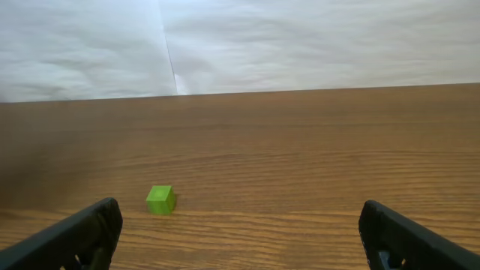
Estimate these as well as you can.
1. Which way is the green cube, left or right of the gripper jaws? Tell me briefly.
My answer: left.
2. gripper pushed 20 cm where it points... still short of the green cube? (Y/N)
N
